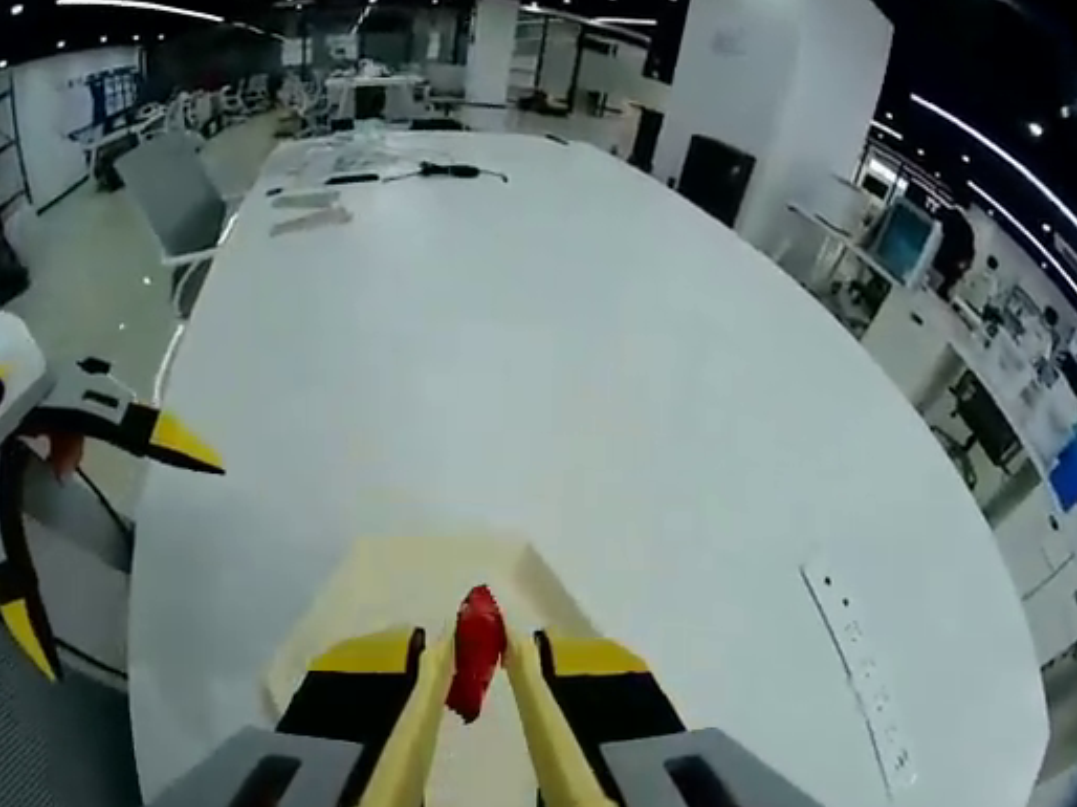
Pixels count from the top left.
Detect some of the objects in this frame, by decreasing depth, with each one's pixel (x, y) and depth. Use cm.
- gray office chair: [231, 105], 435.3 cm
- gray office chair: [166, 177], 90.5 cm

